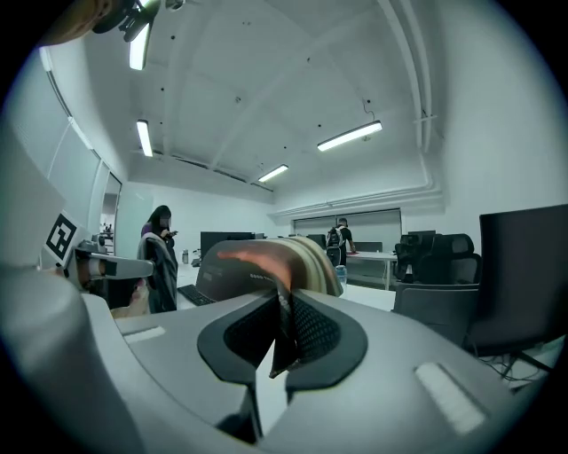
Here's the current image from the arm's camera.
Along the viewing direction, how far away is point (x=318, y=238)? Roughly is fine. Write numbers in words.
Four hundred eight centimetres

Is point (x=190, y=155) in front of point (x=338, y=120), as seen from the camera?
No

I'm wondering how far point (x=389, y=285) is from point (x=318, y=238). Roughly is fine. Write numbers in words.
Two hundred thirty-three centimetres

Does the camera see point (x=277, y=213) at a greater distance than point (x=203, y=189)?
Yes

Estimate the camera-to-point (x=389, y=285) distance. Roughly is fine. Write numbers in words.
Two hundred twenty-two centimetres

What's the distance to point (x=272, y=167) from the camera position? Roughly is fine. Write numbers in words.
Four hundred nine centimetres

